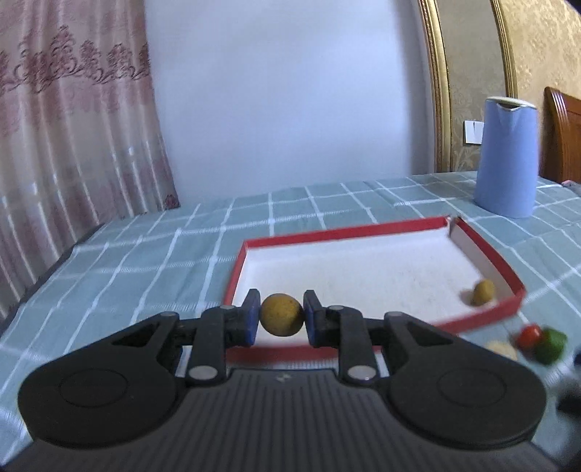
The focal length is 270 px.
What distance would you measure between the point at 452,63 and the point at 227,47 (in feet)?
2.978

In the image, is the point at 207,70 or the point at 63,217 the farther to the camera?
the point at 207,70

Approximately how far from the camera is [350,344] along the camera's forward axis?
0.247 ft

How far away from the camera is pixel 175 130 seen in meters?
1.153

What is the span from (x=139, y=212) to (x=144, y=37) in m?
0.882

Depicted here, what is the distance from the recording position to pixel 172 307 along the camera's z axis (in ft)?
1.001

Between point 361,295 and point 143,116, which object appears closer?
point 361,295

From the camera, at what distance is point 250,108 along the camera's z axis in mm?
1052

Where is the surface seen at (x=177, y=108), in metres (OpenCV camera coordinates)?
(-0.492, -0.561, 1.102)

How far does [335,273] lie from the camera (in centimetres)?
32.9

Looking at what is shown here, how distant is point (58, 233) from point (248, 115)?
882 millimetres

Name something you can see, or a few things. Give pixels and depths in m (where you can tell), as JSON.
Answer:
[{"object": "teal checked cloth", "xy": [145, 269], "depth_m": 0.391}, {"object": "yellow-brown ball", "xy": [281, 320], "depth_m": 0.123}, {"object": "pink curtain", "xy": [73, 127], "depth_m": 0.680}, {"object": "red fruit", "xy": [529, 336]}, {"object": "blue jug", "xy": [506, 156], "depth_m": 0.365}, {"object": "red tray", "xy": [487, 254], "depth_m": 0.271}]

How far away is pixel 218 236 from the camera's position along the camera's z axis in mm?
466

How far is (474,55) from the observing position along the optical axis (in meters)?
0.671

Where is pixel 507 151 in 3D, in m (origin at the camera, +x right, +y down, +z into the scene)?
(0.416, -0.145, 0.360)

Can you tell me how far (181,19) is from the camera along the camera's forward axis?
897 millimetres

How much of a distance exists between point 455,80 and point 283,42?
0.688 m

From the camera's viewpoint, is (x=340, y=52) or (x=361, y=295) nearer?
(x=361, y=295)
